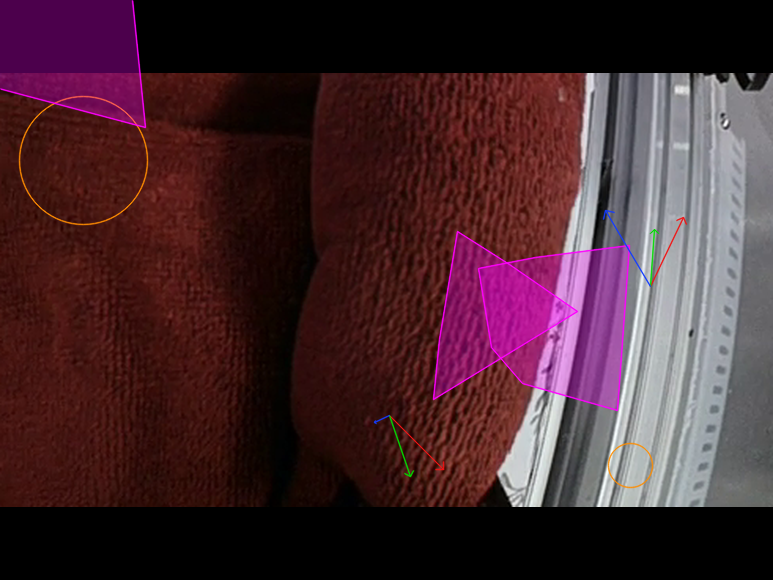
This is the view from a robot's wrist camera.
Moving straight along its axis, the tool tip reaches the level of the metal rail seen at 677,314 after 11.9 centimetres.
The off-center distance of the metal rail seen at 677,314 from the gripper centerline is 11.7 centimetres to the right.
